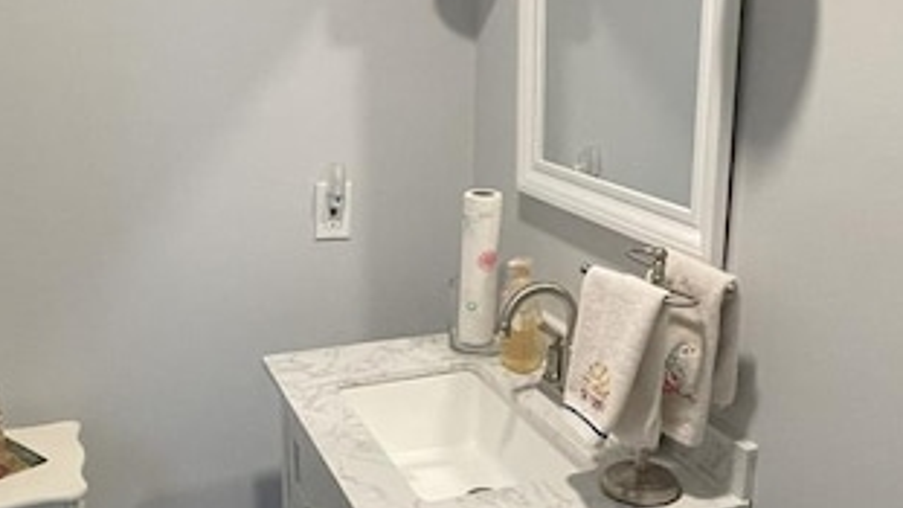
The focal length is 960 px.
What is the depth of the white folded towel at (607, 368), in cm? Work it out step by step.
Opposite edges: (626, 273), (605, 444)
True span ≈ 21.5 cm
Span in pixels = √((626 - 605)² + (444 - 273)²) = 172 px
Depth = focal length · true span / span in pixels = 960 · 21.5 / 172 = 120.0 cm
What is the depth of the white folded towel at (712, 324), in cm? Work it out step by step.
Opposite edges: (701, 258), (700, 434)
True span ≈ 21.6 cm
Span in pixels = √((701 - 700)² + (434 - 258)²) = 176 px
Depth = focal length · true span / span in pixels = 960 · 21.6 / 176 = 117.8 cm
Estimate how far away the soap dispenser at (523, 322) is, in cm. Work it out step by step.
Opposite edges: (521, 258), (520, 376)
True span ≈ 20.1 cm
Span in pixels = √((521 - 520)² + (376 - 258)²) = 118 px
Depth = focal length · true span / span in pixels = 960 · 20.1 / 118 = 163.5 cm
